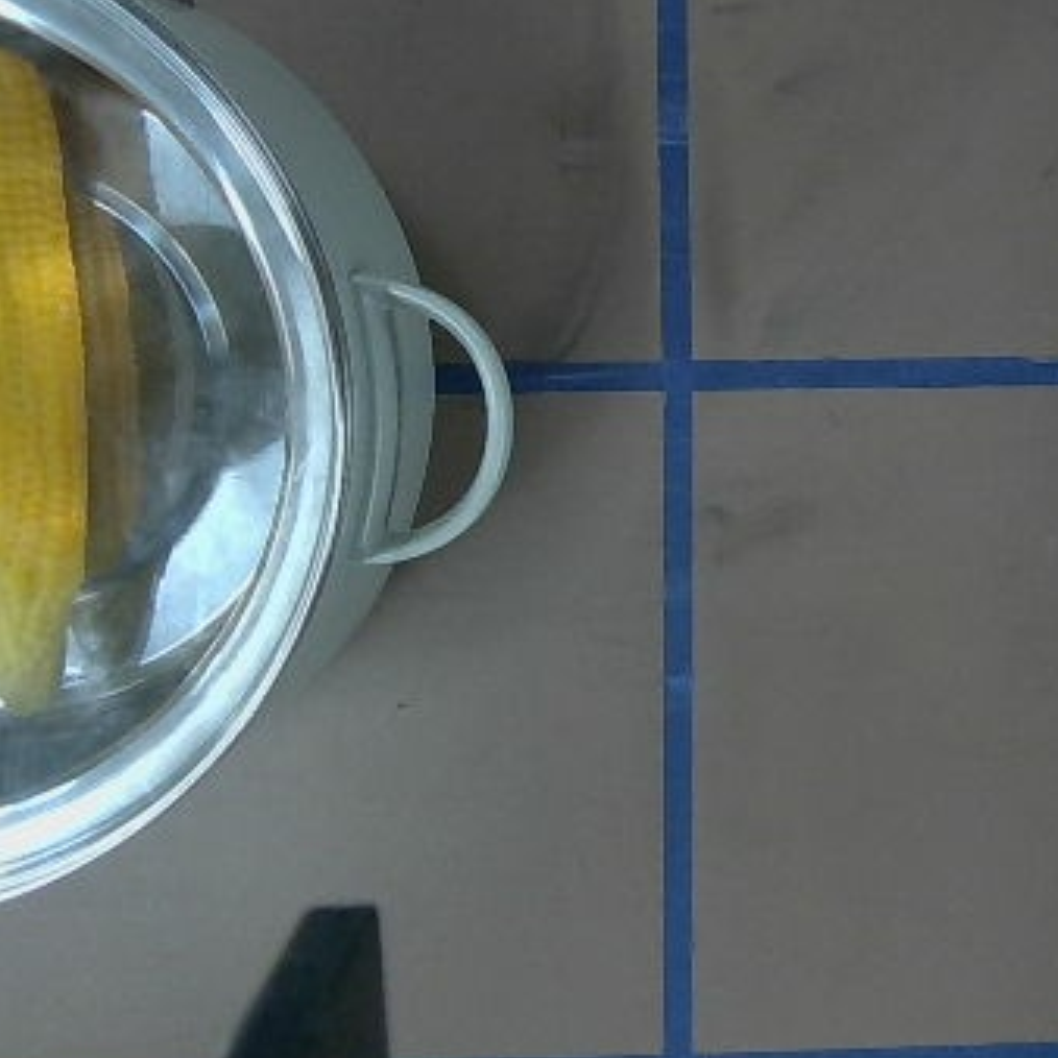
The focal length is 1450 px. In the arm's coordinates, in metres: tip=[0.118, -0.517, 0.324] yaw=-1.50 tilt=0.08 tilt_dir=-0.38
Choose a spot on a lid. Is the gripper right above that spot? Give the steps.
Lid: at (20, 436)
Spot straight below the gripper: (712, 543)
Gap right in the image ≈ -0.185 m
Gap up in the image ≈ 0.044 m
Image right, in the arm's axes = (cos(yaw), sin(yaw)) = (cos(-1.50), sin(-1.50)) = (0.071, -0.997)
Image up, in the arm's axes = (-sin(yaw), cos(yaw)) = (0.997, 0.071)
Move = gap right * image right + gap up * image up = -0.185 * (0.071, -0.997) + 0.044 * (0.997, 0.071) = (0.031, 0.188) m
New position = tip + move = (0.118, -0.517) + (0.031, 0.188) = (0.149, -0.329) m
Distance to move = sqrt(0.031^2 + 0.188^2) = 0.191 m
Lined up (within 0.02 m)? 0.191 >= 0.02, so no
